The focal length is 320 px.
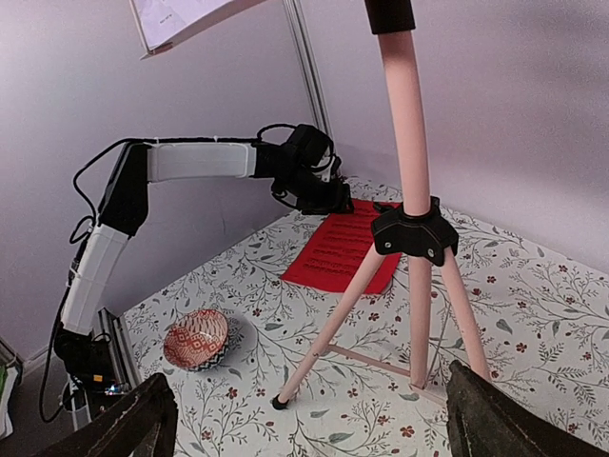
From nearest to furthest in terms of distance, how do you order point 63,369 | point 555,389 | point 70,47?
point 555,389, point 70,47, point 63,369

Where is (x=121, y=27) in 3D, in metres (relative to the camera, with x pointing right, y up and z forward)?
(-0.375, 0.406, 0.499)

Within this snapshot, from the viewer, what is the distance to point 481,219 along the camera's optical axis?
61.4 cm

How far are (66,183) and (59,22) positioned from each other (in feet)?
1.095

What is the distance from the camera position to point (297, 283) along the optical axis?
23.69 inches

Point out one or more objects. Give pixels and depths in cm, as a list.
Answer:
- single pink tripod music stand (409, 124): 17.2 cm

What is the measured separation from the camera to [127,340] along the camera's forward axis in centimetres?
56.8

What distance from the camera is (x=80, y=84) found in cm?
49.5

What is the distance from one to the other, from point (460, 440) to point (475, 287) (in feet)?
1.527

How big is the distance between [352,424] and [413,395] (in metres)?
0.087

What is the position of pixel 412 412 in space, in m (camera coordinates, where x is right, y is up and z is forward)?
(0.134, -0.234, 0.348)

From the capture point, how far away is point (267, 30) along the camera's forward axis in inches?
27.35

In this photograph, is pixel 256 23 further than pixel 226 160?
Yes

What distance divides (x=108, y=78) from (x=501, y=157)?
0.778m

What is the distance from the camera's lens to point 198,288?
0.659m

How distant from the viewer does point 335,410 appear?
37.8cm

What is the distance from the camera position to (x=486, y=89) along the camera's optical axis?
0.466 metres

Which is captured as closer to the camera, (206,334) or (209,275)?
(206,334)
